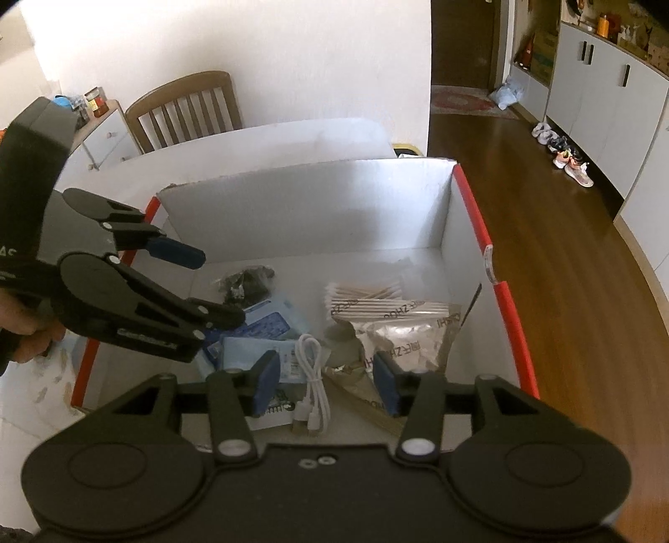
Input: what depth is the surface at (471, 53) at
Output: ~1788 millimetres
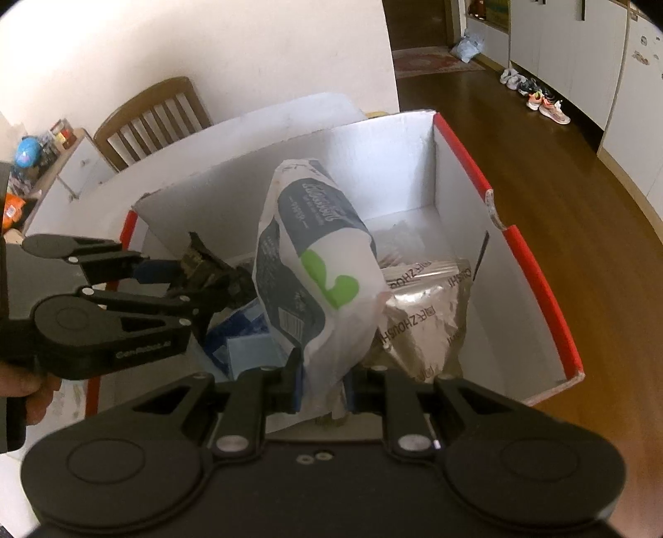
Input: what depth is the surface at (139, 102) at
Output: ~784 millimetres
